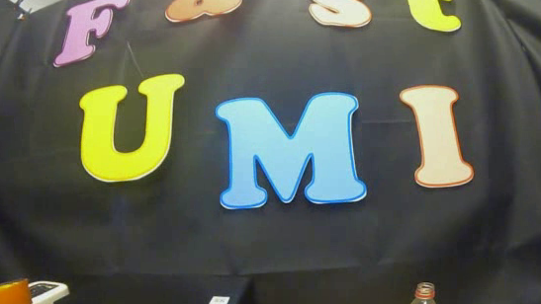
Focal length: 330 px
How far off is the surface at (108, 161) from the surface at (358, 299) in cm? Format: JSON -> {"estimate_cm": 73.5}
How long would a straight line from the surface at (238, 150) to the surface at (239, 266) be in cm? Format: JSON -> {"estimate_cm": 30.2}
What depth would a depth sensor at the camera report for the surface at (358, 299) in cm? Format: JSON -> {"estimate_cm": 63.1}
